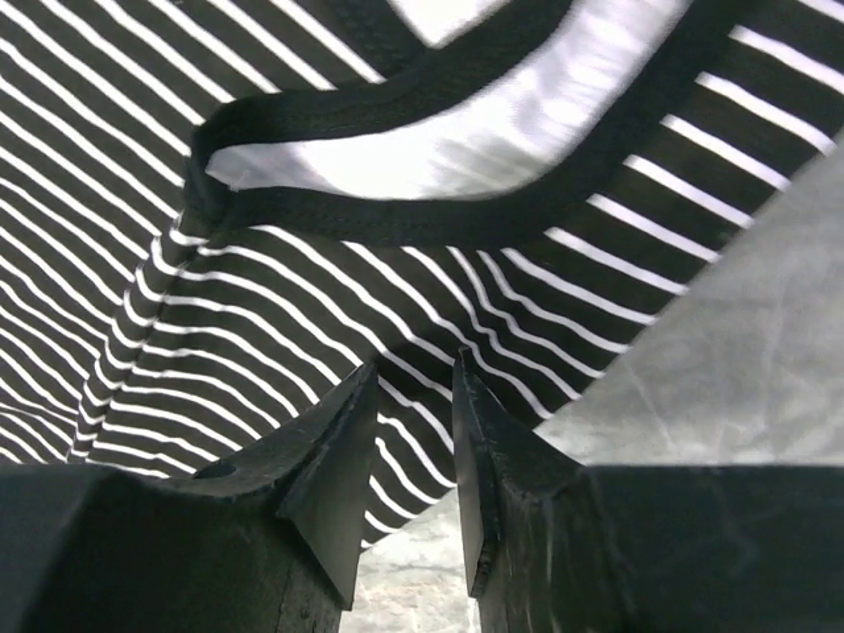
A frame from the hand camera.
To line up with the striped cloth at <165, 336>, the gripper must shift left.
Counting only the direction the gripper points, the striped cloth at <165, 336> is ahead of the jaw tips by nineteen millimetres.
